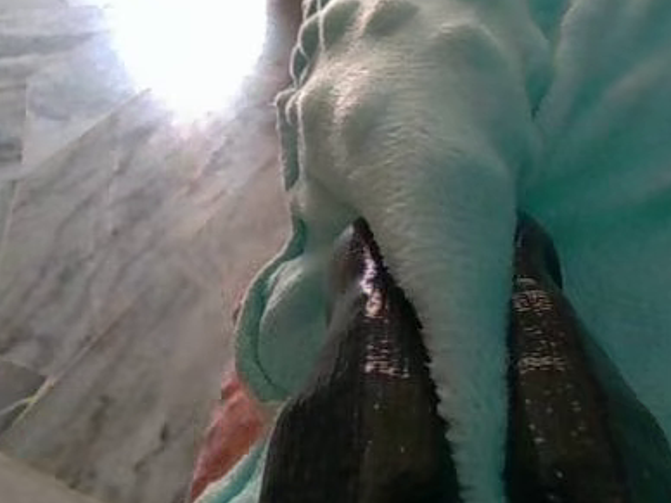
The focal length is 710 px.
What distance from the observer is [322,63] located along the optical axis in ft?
0.38

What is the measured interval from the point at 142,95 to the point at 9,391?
661 mm

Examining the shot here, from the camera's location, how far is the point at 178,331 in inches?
36.63

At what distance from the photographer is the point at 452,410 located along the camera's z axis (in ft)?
0.21

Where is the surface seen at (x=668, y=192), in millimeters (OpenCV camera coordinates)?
(54, -9, 109)

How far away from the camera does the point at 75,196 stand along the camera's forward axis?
1125 millimetres

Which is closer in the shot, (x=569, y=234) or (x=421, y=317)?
(x=421, y=317)

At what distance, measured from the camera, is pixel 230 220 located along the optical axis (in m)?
1.08

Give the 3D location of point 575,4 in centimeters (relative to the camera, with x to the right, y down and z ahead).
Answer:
(4.3, -4.5, 12.2)

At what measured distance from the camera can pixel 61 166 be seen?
46.52 inches

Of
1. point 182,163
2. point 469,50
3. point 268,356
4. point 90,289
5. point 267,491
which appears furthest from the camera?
point 182,163

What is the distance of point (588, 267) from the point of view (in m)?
0.11

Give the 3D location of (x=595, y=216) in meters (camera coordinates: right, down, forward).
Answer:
(0.041, -0.005, 0.108)

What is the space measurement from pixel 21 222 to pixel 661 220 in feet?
3.61

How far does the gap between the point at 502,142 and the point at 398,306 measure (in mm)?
33

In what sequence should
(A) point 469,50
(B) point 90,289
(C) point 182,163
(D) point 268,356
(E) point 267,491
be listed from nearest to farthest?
(E) point 267,491 → (A) point 469,50 → (D) point 268,356 → (B) point 90,289 → (C) point 182,163

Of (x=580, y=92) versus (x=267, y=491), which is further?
(x=580, y=92)

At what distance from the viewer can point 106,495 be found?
2.542 feet

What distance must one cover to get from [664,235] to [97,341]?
889 mm

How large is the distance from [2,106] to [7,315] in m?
0.53

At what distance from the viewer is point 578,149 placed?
108mm

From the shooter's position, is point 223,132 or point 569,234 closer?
point 569,234
